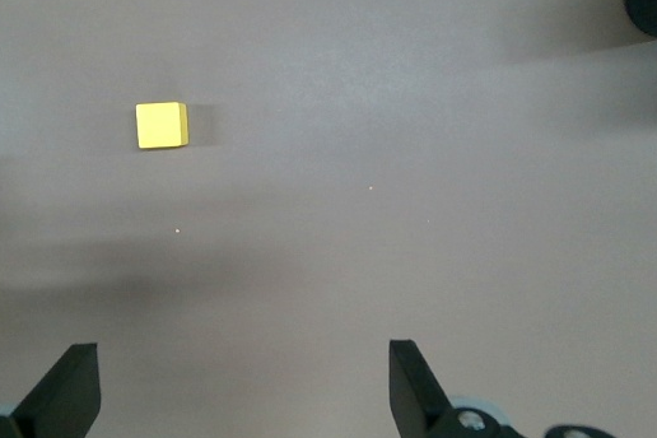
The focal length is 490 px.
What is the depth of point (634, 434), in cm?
62.9
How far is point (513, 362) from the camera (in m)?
0.624
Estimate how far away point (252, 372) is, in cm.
63.2
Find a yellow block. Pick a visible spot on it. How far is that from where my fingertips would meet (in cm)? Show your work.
Where the fingertips would meet: pixel (244, 350), depth ~ 16.4 cm
Yellow block: pixel (162, 121), depth ~ 55.6 cm
Forward = object depth - fingertip depth = 55.6 - 16.4 = 39.2 cm
Right of the fingertips ~ -11.9 cm
Down from the fingertips ~ -11.6 cm
Straight-line distance = sqrt(forward**2 + right**2 + down**2) = sqrt(39.2**2 + (-11.9)**2 + (-11.6)**2) = 42.6 cm
